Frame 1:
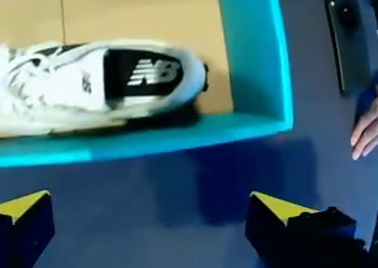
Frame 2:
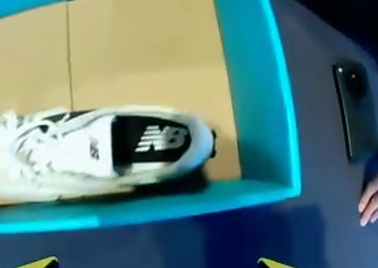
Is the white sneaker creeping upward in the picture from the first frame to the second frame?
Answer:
No.
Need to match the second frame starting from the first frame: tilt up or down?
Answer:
Up.
